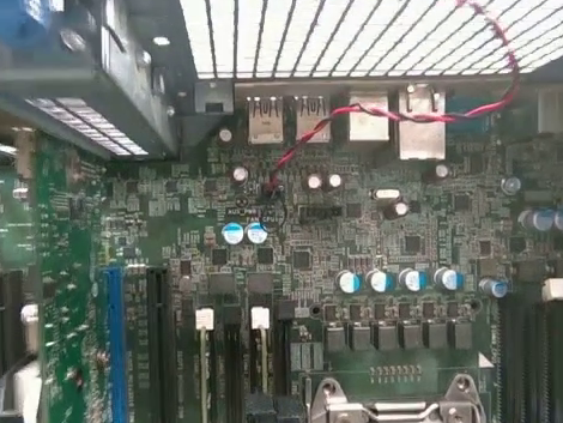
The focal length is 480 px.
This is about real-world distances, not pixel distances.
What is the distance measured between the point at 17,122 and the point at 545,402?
0.222 m

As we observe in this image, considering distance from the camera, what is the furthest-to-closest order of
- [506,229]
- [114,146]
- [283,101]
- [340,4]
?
[506,229]
[283,101]
[114,146]
[340,4]

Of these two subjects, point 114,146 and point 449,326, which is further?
point 449,326

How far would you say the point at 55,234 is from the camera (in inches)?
5.01

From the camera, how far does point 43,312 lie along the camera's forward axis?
0.117 meters

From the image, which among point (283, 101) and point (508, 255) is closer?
point (283, 101)

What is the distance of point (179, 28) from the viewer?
114 mm

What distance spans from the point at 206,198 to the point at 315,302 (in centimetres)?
6.2

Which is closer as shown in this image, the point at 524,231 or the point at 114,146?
the point at 114,146

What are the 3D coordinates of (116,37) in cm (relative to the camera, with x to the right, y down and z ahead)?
(-3.2, -3.4, 9.1)

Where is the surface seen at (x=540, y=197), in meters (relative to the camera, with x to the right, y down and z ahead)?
(0.108, -0.006, 0.206)

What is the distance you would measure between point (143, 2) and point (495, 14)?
0.081 metres

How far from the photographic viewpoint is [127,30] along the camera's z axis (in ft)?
0.325

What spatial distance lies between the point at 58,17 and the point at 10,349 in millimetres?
148

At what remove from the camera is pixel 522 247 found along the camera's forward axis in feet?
0.669

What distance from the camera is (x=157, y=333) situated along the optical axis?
0.179m

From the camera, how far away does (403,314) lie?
0.197 metres

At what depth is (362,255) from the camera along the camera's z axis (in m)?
0.198

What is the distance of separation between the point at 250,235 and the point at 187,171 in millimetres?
37

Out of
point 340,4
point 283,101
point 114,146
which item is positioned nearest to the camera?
point 340,4

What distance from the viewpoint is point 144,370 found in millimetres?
188

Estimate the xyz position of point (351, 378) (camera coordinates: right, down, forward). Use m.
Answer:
(0.029, 0.069, 0.196)

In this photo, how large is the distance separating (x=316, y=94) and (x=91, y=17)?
0.333ft
